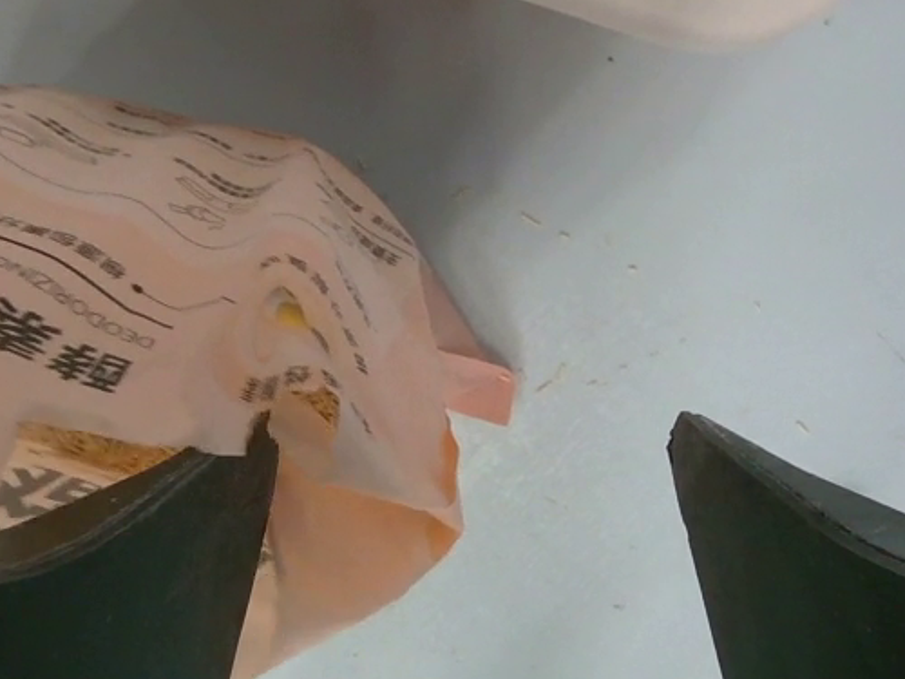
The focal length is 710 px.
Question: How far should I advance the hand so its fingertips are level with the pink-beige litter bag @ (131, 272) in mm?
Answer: About 17 millimetres.

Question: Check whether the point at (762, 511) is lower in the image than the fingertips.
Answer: Yes.

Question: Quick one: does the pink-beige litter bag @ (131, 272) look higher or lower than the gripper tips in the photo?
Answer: Higher.

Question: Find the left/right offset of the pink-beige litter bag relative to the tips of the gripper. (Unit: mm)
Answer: 67 millimetres left.

